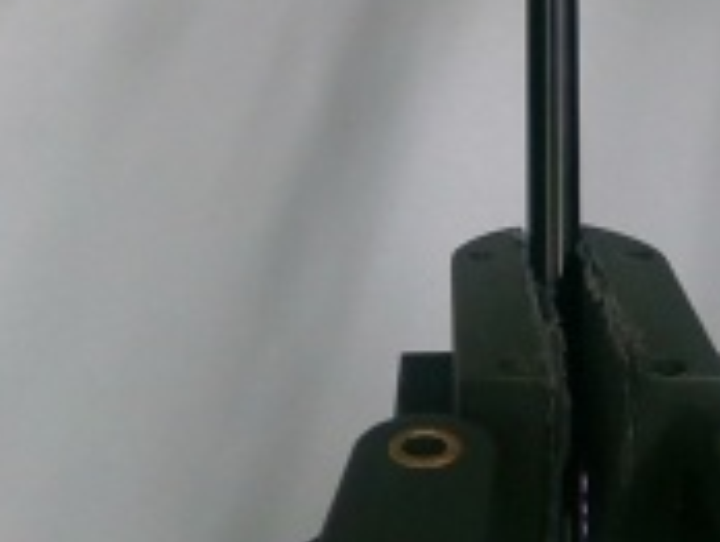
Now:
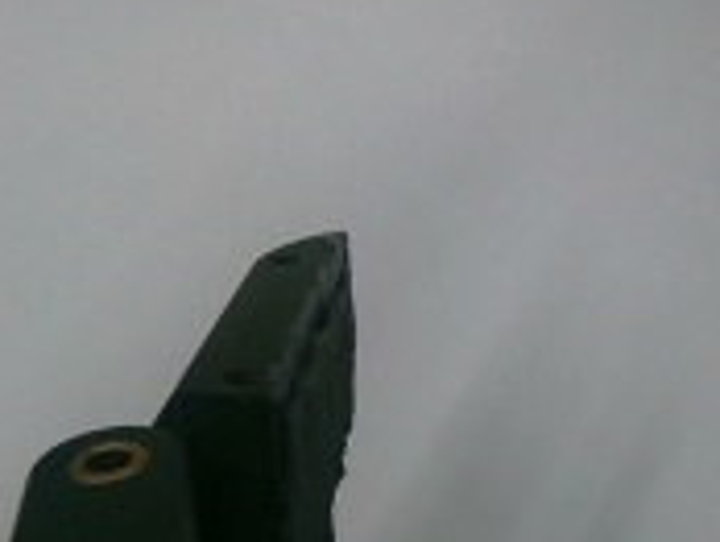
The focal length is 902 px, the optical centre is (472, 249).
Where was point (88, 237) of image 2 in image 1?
out of view
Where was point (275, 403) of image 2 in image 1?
on the gripper
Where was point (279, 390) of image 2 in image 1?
on the gripper
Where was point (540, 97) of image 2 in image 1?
[305, 162]
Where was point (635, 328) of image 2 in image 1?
hidden
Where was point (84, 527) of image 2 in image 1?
on the gripper
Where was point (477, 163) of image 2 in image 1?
[251, 264]
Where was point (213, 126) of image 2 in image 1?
out of view
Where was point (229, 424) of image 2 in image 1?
on the gripper
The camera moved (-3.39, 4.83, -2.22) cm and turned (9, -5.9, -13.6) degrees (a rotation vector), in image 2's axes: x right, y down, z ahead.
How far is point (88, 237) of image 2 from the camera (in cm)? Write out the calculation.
Same point in image 1: out of view, so can't triangulate
Estimated depth ≈ 21.3 cm
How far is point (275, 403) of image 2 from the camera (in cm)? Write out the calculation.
Same point in image 1: it moves with the camera, so can't triangulate
Estimated depth ≈ 7.4 cm
